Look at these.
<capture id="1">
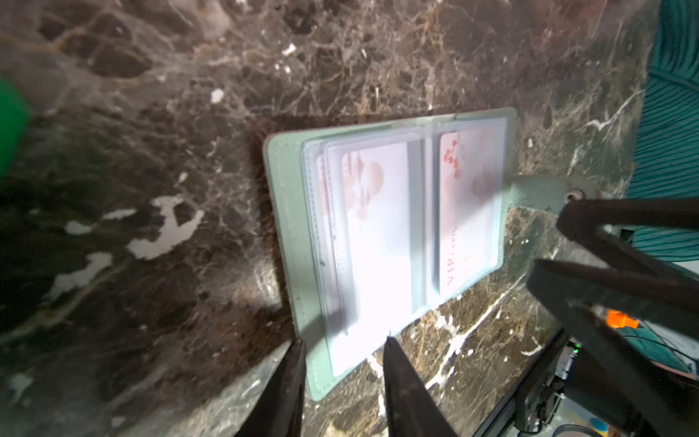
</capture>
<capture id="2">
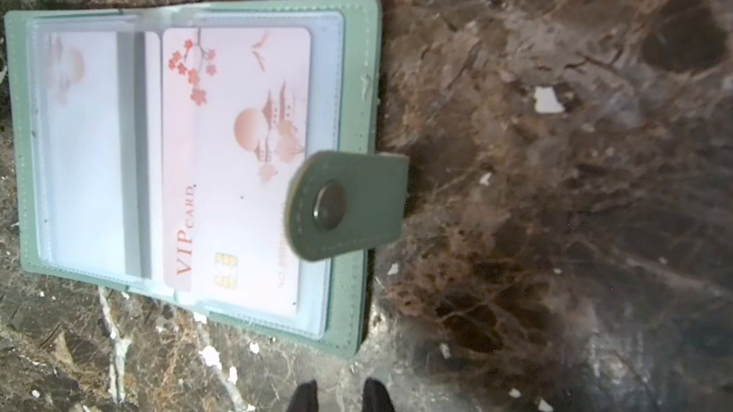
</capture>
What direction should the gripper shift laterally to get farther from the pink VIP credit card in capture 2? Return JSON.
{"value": "right"}

